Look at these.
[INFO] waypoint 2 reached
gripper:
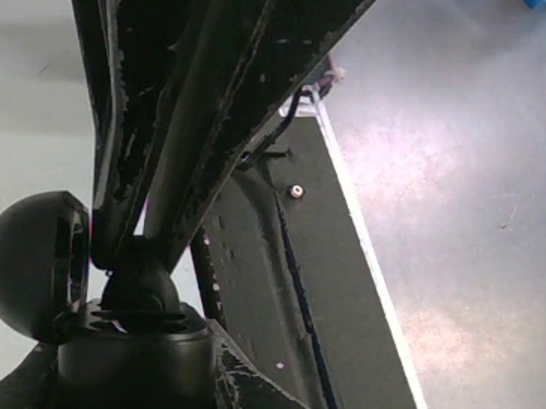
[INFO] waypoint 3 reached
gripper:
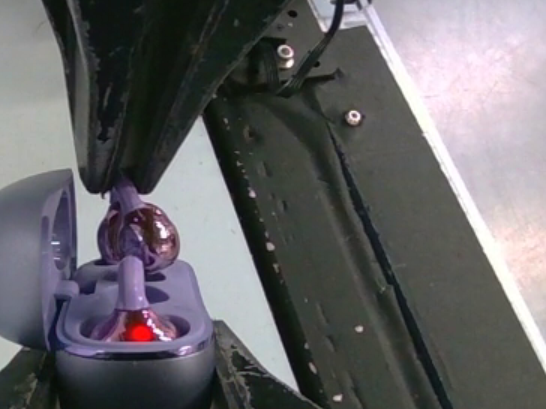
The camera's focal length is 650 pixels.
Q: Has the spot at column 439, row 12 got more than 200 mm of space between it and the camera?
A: Yes
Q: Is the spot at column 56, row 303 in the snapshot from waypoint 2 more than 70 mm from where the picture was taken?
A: Yes
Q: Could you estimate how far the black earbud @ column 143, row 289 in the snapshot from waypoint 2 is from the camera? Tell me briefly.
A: About 115 mm from the camera.
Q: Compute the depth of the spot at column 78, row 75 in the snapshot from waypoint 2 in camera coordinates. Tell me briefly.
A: Roughly 441 mm from the viewpoint.
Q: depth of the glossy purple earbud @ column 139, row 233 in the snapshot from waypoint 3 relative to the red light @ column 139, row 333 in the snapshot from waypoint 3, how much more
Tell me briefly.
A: Close to 29 mm.
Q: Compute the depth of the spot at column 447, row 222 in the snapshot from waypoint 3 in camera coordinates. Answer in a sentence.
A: The depth is 383 mm.
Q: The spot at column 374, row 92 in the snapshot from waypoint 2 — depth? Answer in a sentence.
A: It's about 569 mm away.
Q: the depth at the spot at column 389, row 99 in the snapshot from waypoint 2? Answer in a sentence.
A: The camera is 572 mm from the spot at column 389, row 99 in the snapshot from waypoint 2.
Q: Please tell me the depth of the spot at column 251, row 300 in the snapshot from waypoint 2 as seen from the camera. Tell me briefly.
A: Close to 407 mm.
